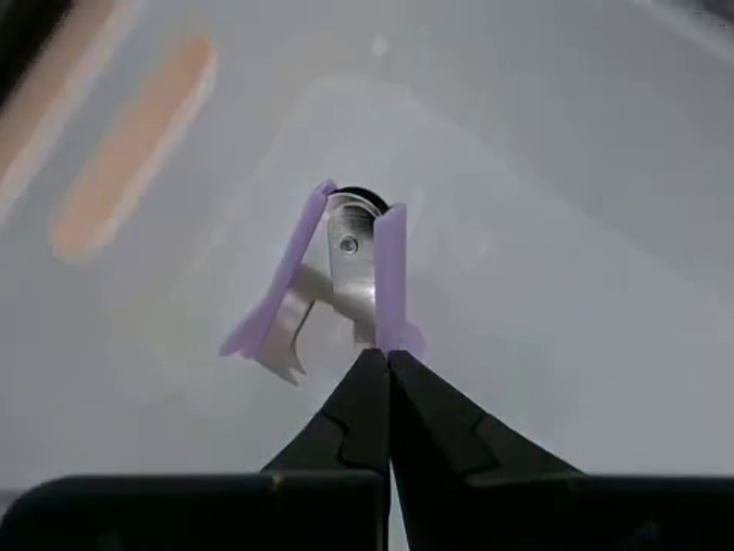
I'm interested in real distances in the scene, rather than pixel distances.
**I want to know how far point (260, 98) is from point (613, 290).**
~126 mm

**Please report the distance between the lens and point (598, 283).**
~155 mm

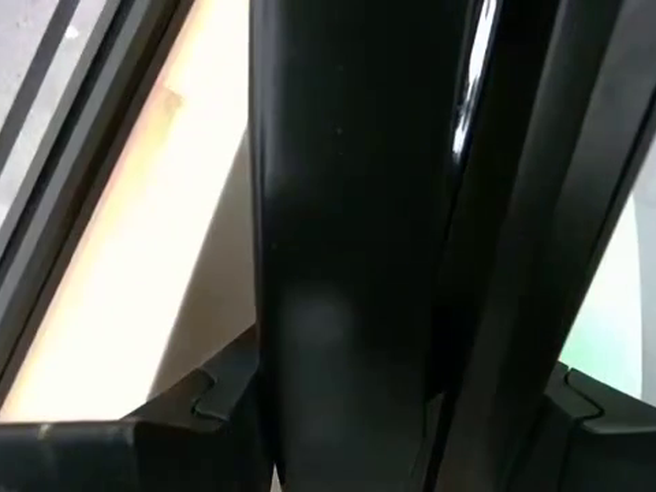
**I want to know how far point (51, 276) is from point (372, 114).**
~182 mm

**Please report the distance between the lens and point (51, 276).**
~183 mm

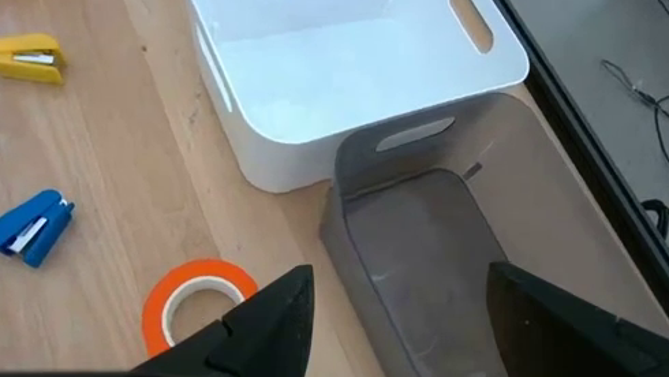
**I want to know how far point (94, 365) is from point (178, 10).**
~248 mm

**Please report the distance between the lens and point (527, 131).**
~274 mm

